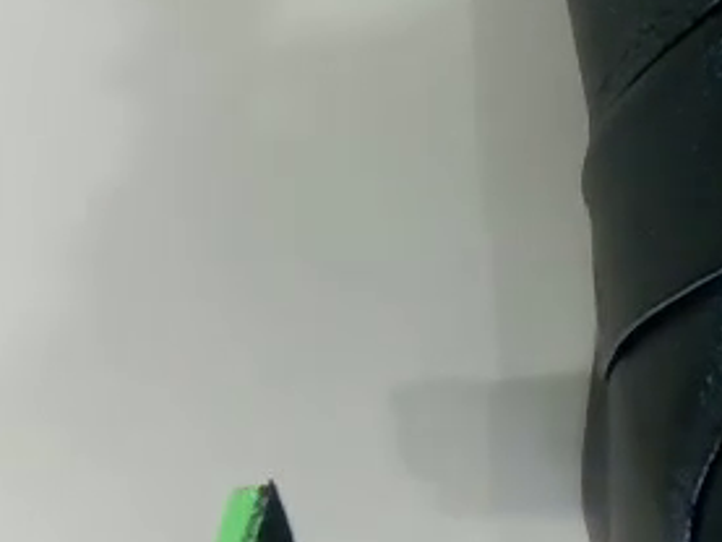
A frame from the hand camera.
* **excess range of the spot at (426,407) relative to the spot at (470,82):** 25 mm
* **excess range of the spot at (431,499) relative to the spot at (540,76):** 34 mm
* **the spot at (566,217) depth from viewpoint:** 167 mm
* **depth reading for the spot at (397,342):** 176 mm
* **the spot at (24,371) depth value:** 174 mm
* **distance the spot at (566,217) to the spot at (426,407):** 46 mm
